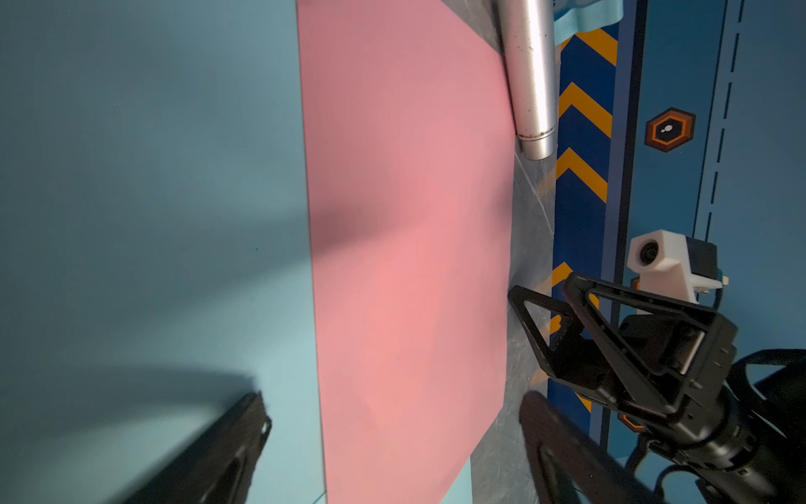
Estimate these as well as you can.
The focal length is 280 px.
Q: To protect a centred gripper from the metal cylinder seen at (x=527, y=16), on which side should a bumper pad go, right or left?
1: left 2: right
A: 2: right
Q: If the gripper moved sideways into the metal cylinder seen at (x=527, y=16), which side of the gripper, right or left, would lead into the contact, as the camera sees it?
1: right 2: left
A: 1: right
